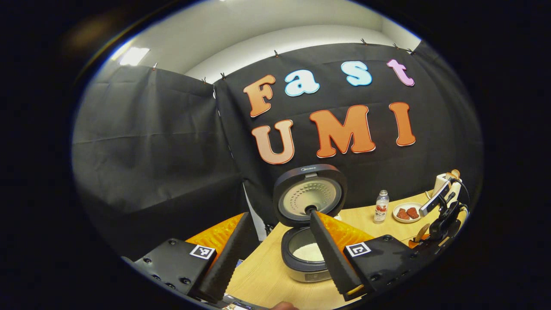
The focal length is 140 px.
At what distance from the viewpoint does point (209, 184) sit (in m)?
0.818

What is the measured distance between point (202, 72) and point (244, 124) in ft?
3.570

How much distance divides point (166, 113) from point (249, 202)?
3.444ft

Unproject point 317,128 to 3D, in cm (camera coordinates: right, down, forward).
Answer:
(24.6, -18.7, 77.1)

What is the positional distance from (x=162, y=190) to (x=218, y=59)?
1622 millimetres

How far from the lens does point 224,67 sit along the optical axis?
1.063m

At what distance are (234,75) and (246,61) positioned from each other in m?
0.190

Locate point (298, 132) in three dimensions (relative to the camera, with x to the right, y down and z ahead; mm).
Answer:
(138, -166, 833)

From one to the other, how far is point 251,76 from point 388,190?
53.44 inches

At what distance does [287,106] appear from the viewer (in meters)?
0.842

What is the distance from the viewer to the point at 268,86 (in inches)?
34.69

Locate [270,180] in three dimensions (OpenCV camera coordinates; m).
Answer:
(-0.040, 0.208, 1.043)

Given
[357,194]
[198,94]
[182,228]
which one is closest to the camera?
[182,228]

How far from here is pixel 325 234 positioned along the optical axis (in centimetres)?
9.3

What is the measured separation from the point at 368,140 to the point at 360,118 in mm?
149

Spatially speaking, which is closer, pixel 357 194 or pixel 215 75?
pixel 357 194

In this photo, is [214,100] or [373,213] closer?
[373,213]

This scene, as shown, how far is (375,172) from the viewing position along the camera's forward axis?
65.7 centimetres

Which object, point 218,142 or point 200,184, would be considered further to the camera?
point 218,142

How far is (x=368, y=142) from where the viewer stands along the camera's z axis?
65.0cm

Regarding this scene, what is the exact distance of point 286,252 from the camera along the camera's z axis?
0.308m

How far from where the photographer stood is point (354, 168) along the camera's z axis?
2.343 feet

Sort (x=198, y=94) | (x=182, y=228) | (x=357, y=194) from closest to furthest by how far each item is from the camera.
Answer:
(x=182, y=228)
(x=357, y=194)
(x=198, y=94)
